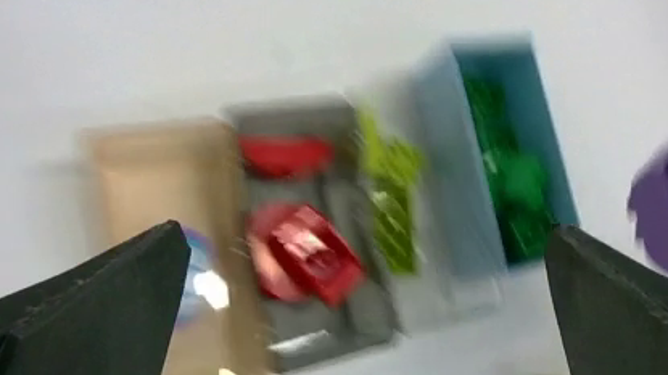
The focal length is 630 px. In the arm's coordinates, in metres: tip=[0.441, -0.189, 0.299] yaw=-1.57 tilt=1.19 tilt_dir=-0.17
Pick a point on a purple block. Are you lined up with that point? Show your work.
Purple block: pixel (660, 203)
Going straight down, the gripper lands at: (208, 307)
Gap right in the image ≈ 0.182 m
Gap up in the image ≈ 0.039 m
Image right, in the arm's axes = (cos(yaw), sin(yaw)) = (cos(-1.57), sin(-1.57)) = (0.001, -1.000)
Image up, in the arm's axes = (-sin(yaw), cos(yaw)) = (1.000, 0.001)
Move = gap right × image right + gap up × image up = 0.182 × (0.001, -1.000) + 0.039 × (1.000, 0.001) = (0.039, -0.182) m
Target = tip + move = (0.441, -0.189) + (0.039, -0.182) = (0.480, -0.371) m
Distance to move = √(0.039² + (-0.182)²) = 0.186 m
Lined up (within 0.02 m)? 0.186 ≥ 0.02, so no
